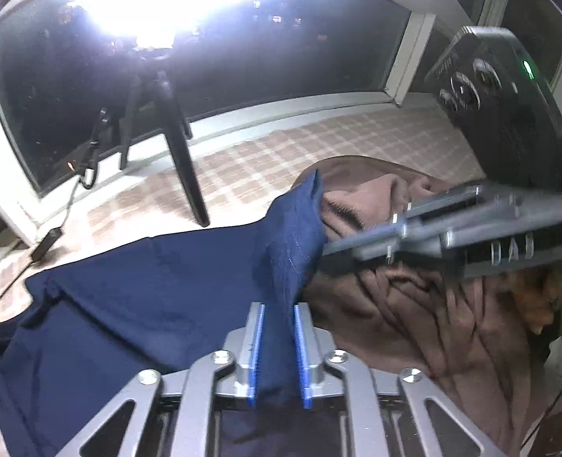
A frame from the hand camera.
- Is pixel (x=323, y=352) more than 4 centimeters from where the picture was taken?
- yes
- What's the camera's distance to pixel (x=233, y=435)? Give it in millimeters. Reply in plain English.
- In this image, the depth of pixel (x=233, y=435) is roughly 142 millimeters.
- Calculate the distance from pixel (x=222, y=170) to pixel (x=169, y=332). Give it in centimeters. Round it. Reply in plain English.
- Between pixel (x=222, y=170) and pixel (x=169, y=332), the distance is 22 centimeters.
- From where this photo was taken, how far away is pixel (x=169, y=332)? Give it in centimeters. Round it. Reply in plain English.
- Along the camera's viewing axis, pixel (x=169, y=332) is 18 centimeters out.
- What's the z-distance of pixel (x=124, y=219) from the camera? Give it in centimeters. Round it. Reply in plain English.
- Pixel (x=124, y=219) lies at roughly 26 centimeters from the camera.
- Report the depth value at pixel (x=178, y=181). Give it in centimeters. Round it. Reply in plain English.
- Pixel (x=178, y=181) lies at roughly 30 centimeters from the camera.
